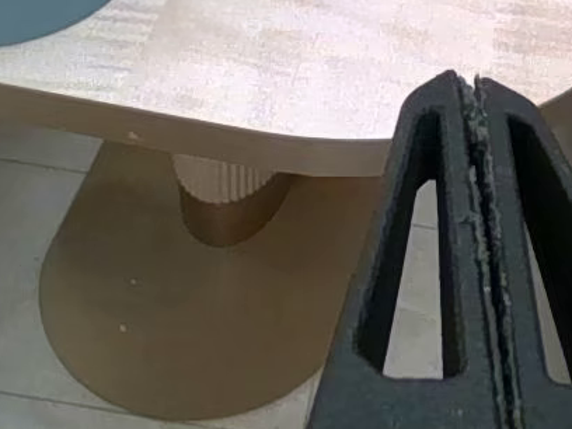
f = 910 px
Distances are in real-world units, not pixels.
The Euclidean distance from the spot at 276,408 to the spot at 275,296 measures 14.6 cm.
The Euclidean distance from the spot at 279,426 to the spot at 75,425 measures 22.1 cm.
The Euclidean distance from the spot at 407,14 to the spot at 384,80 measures 4.3 cm.
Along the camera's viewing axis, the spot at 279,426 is 103.0 cm out.
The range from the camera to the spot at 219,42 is 34.2 cm.
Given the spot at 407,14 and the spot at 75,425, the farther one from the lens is the spot at 75,425.
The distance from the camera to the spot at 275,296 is 112.8 cm.
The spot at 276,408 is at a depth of 104.2 cm.
